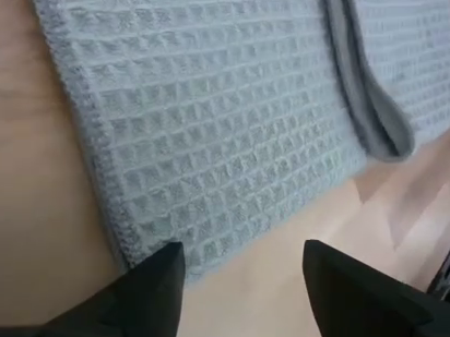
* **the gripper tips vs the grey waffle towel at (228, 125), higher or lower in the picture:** lower
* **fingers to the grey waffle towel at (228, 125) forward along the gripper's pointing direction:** 1.0 in
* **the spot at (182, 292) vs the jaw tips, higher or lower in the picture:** lower
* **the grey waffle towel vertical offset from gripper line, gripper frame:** up: 1.4 in
